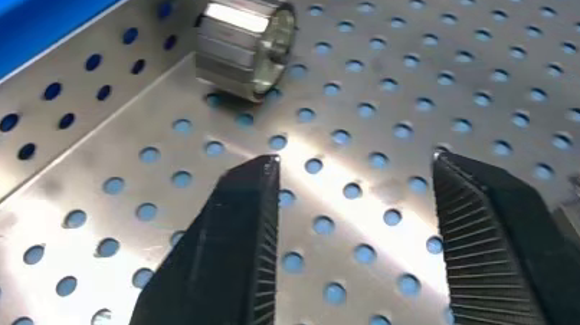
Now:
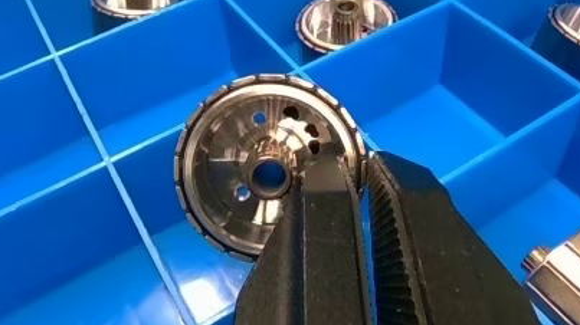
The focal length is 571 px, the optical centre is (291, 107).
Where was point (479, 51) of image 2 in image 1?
out of view
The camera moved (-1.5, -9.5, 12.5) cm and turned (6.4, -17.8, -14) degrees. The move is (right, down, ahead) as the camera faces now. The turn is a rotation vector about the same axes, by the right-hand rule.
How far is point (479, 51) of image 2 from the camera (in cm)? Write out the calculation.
In image 1: out of view, so can't triangulate
Depth ≈ 17.4 cm
